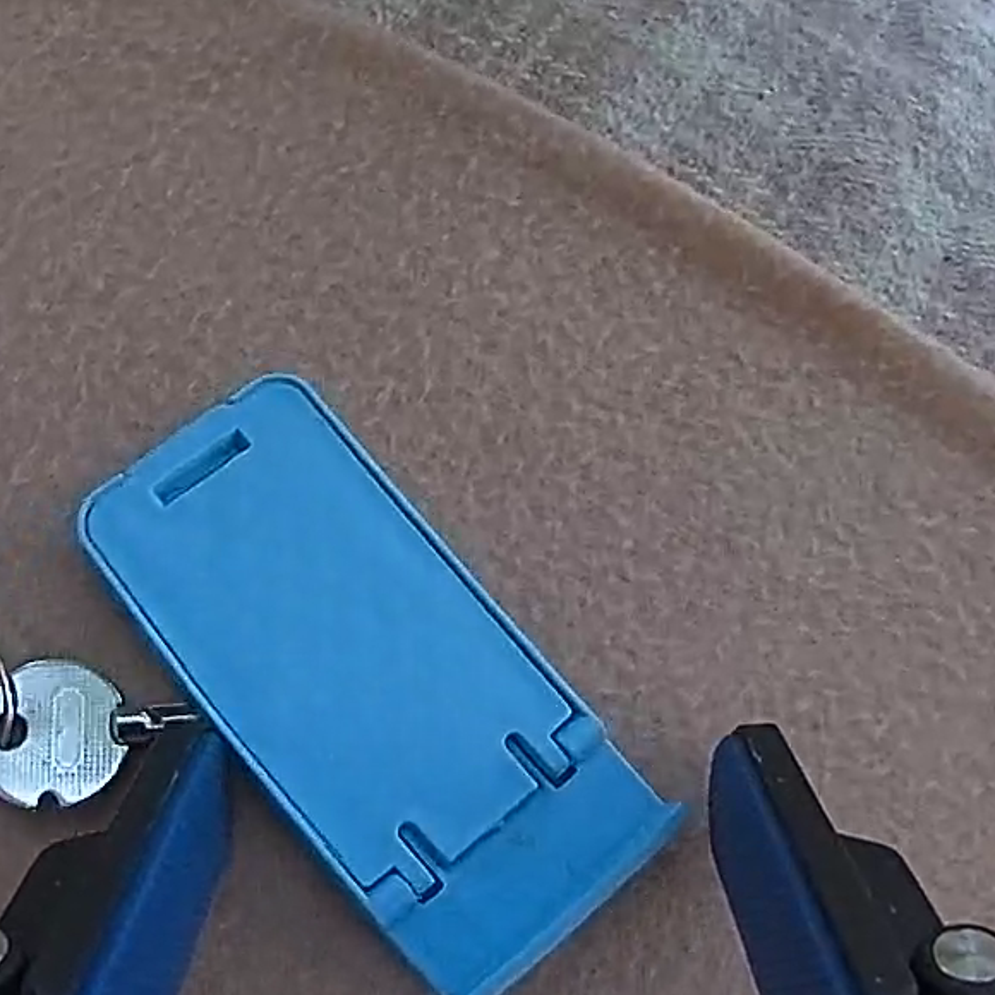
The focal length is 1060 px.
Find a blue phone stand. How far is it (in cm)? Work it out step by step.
Position in the image: (361, 680)
Edge pixels: (156, 446), (580, 925)
Span in pixels = √((580 - 156)² + (925 - 446)²) = 640 px
True span ≈ 7.7 cm
Distance from the camera = focal length × true span / span in pixels = 1060 × 7.7 / 640 = 12.8 cm
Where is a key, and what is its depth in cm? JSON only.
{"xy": [52, 740], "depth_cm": 11.9}
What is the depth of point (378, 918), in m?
0.111
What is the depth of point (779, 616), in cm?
13.3
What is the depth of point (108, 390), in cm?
13.6
